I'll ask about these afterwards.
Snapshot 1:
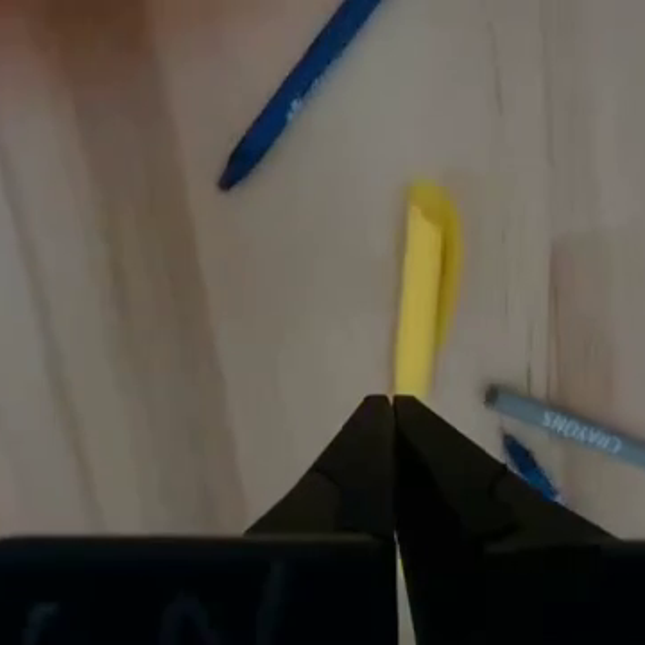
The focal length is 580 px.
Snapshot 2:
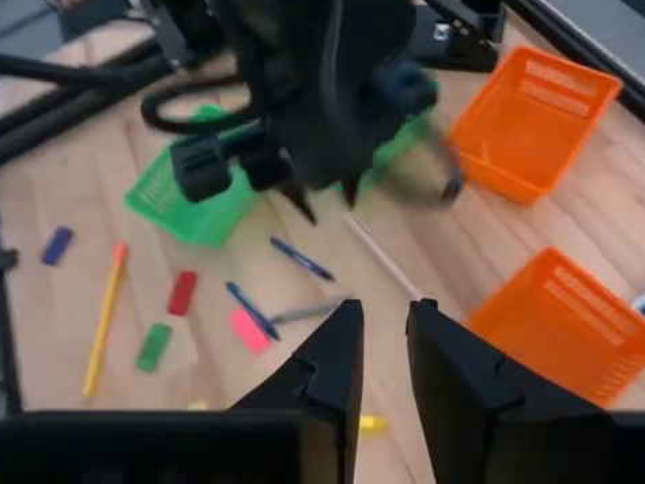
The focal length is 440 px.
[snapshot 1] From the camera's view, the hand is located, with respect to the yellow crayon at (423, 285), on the left.
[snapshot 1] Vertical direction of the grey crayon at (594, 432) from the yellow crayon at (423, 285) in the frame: down
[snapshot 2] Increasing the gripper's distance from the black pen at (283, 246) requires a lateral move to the right.
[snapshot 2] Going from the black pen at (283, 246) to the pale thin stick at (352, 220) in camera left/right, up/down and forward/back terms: 3.0 in to the right, 1.1 in up and 0.0 in forward.
